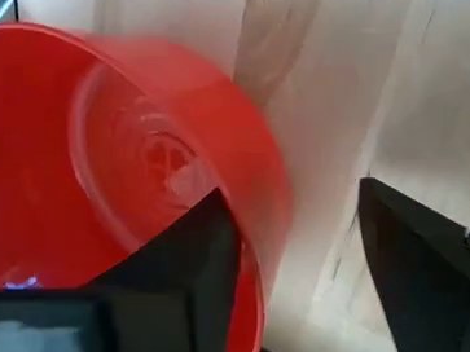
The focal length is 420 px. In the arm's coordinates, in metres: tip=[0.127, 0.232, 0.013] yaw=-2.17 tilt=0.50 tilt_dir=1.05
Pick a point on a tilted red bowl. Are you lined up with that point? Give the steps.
Tilted red bowl: at (91, 152)
Spot straight below the gripper: (310, 203)
Gap right in the image: about -0.099 m
Gap up in the image: about -0.013 m (measured parallel to the ground, though from here the point appears above the landing spot)
Image right, in the arm's axes = (cos(yaw), sin(yaw)) = (cos(-2.17), sin(-2.17)) = (-0.564, -0.826)
Image up, in the arm's axes = (-sin(yaw), cos(yaw)) = (0.826, -0.564)
Move = gap right * image right + gap up * image up = -0.099 * (-0.564, -0.826) + (-0.013) * (0.826, -0.564) = (0.045, 0.089) m
New position = tip + move = (0.127, 0.232) + (0.045, 0.089) = (0.172, 0.321) m
Length of the move = sqrt(0.045^2 + 0.089^2) = 0.100 m
Lined up (within 0.02 m)? 0.100 >= 0.02, so no
